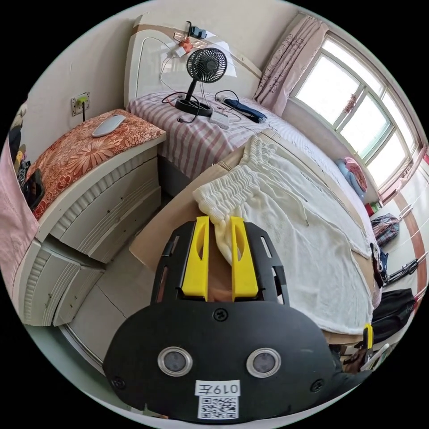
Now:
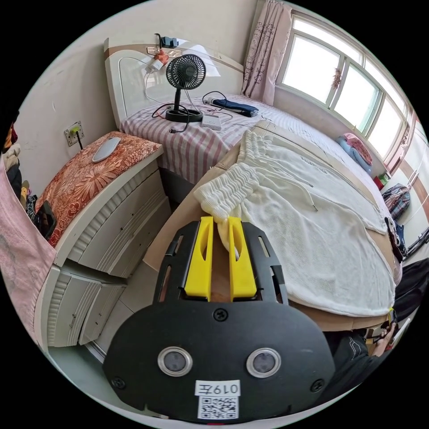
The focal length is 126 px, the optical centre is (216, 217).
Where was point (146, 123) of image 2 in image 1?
[154, 107]
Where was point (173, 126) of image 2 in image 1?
[181, 115]
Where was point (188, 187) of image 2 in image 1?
[183, 180]
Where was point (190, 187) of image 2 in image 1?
[185, 181]
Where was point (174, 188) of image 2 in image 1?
[168, 178]
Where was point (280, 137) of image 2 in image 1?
[284, 148]
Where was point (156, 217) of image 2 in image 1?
[145, 205]
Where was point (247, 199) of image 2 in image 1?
[247, 202]
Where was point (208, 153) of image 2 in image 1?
[210, 149]
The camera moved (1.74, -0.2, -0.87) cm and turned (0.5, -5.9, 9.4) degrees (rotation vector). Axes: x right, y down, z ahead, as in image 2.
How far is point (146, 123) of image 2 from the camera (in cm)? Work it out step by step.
In image 1: (154, 107)
Lens distortion: too large to triangulate
Depth by eye ~ 52.7 cm
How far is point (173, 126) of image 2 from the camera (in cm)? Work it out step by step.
In image 1: (181, 115)
Lens distortion: too large to triangulate
Depth by eye ~ 51.2 cm
